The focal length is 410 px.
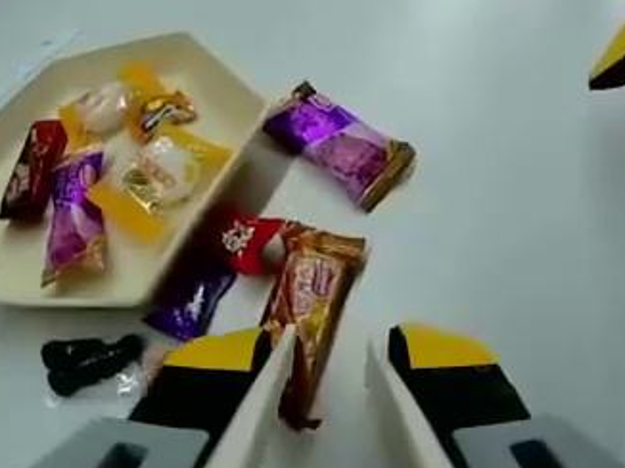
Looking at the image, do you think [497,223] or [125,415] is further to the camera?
[497,223]

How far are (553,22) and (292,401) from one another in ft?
1.228

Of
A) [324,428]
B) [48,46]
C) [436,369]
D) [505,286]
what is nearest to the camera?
[436,369]

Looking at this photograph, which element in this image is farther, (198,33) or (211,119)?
(198,33)

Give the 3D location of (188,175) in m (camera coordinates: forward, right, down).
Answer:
(0.192, -0.061, -0.027)

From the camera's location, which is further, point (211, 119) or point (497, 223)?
point (211, 119)

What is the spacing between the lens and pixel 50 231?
0.171 m

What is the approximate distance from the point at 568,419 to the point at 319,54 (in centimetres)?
27.3

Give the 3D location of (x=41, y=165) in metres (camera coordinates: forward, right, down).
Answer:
(0.202, -0.163, -0.032)

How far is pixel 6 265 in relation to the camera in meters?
0.181

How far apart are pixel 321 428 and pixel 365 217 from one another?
0.329 ft

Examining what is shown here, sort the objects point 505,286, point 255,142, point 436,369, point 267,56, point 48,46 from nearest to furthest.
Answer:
point 436,369, point 505,286, point 255,142, point 267,56, point 48,46

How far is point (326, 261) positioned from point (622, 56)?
182 mm

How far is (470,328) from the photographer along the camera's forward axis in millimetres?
160

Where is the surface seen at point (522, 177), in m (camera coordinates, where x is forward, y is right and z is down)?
(0.200, 0.115, -0.027)

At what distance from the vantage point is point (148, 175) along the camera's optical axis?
18.4cm

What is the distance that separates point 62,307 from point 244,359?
0.437 ft

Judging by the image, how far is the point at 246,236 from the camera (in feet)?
0.566

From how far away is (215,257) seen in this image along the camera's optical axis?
0.173m

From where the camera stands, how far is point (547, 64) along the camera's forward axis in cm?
25.4

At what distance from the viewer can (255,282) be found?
0.590 ft

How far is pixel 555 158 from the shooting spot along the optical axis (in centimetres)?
20.5

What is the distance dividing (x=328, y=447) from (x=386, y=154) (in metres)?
0.137
